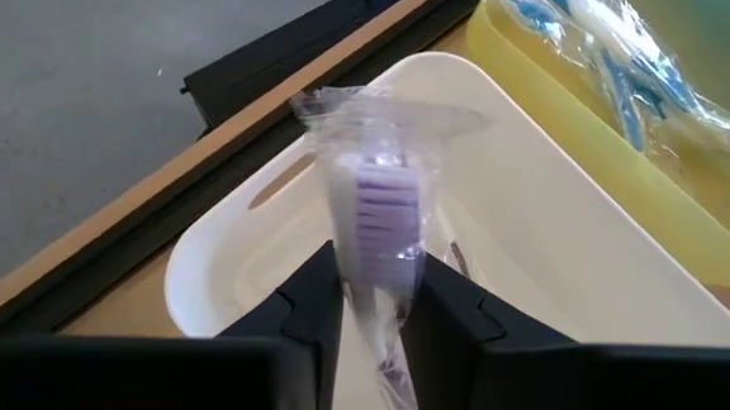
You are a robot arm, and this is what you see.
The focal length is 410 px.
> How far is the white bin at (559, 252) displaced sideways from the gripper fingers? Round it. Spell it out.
right nine centimetres
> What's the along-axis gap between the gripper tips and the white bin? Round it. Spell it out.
six centimetres
